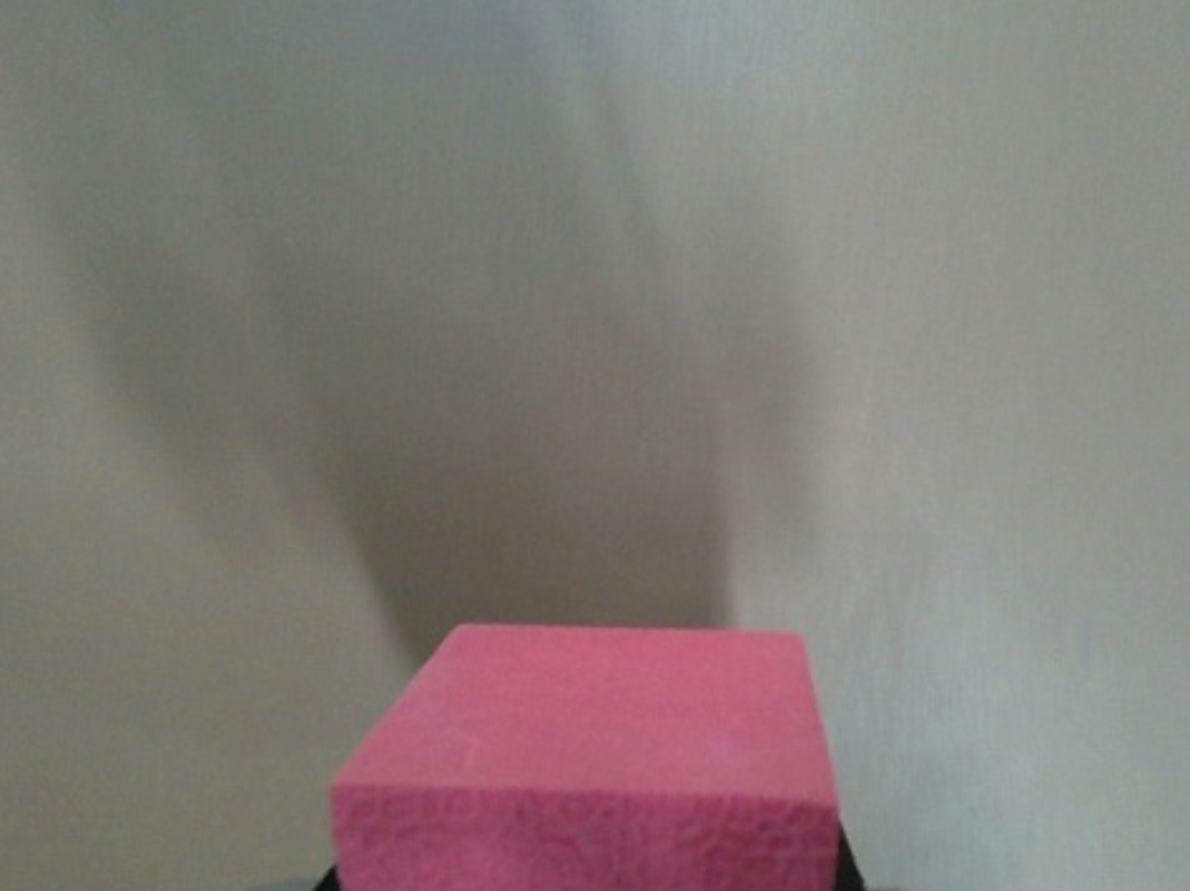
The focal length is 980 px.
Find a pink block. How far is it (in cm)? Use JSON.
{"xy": [583, 819], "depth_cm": 11.1}
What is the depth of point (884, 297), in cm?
19.2
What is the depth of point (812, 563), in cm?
20.4
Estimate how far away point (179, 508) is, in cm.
20.7
